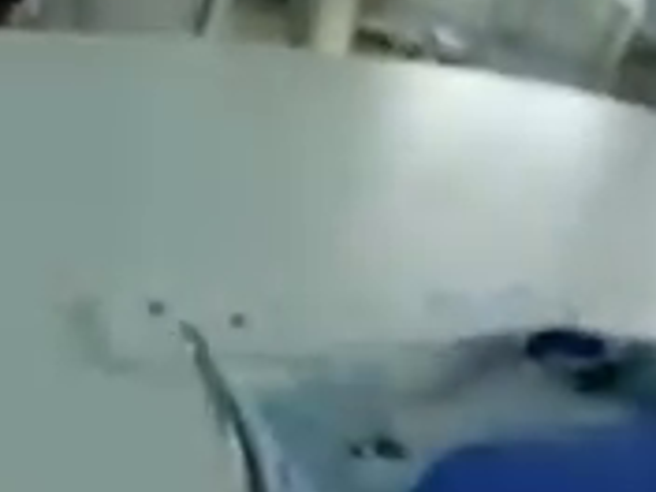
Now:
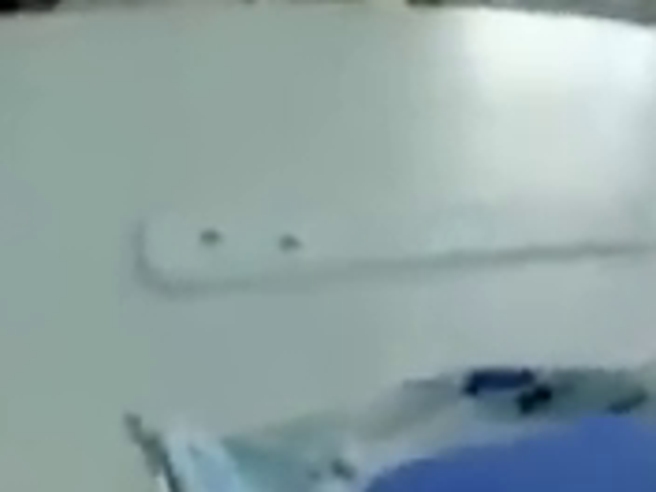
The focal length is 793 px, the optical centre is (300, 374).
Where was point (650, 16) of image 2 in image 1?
[604, 82]
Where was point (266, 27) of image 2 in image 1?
[222, 72]
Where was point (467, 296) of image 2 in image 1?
hidden
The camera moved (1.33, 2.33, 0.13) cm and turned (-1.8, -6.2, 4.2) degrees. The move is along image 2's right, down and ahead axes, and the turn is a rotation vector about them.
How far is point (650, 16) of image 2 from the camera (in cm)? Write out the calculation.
In image 1: (604, 82)
Lens distortion: too large to triangulate
Estimated depth ~ 212.6 cm
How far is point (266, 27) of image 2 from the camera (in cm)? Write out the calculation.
In image 1: (222, 72)
Lens distortion: too large to triangulate
Estimated depth ~ 71.0 cm
